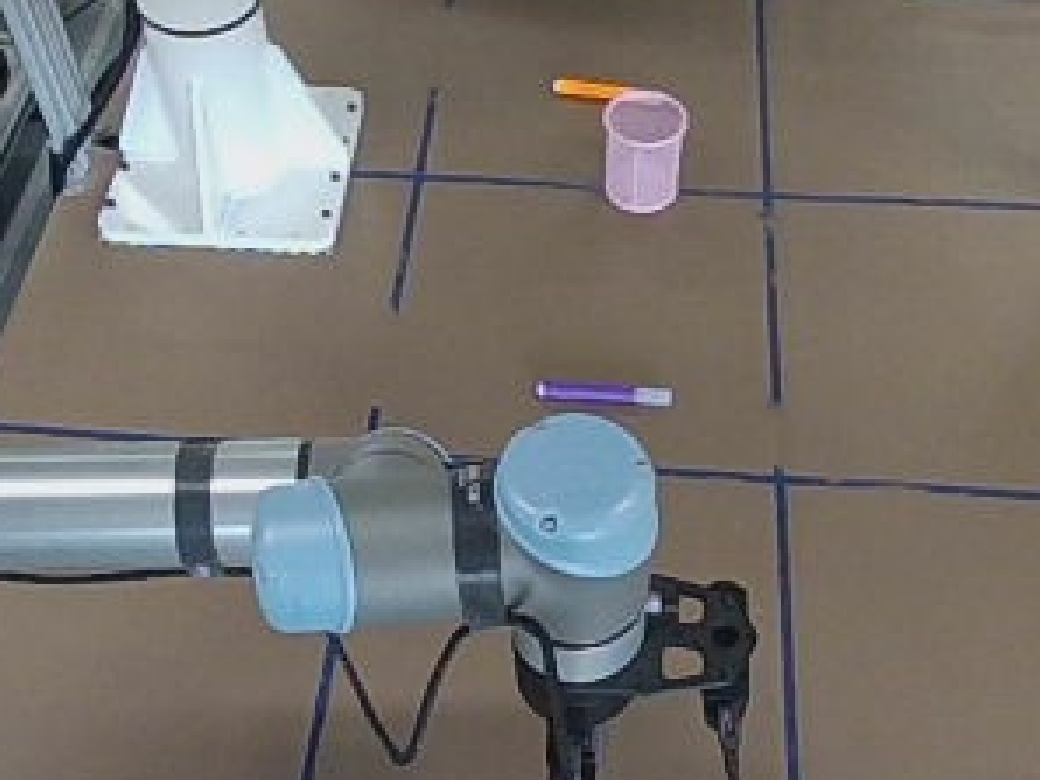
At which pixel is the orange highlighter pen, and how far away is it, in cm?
(562, 85), 157.2 cm
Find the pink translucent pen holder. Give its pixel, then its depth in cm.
(642, 145), 139.5 cm
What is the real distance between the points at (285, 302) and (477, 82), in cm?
42.0
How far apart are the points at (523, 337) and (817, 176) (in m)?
0.423
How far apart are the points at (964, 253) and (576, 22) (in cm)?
59.1
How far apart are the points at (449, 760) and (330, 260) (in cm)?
60.0
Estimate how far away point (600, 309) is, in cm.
136.7
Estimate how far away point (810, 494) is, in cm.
123.2
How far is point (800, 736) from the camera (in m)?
1.087
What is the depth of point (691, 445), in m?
1.265
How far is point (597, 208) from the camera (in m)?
1.454
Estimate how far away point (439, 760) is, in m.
1.073
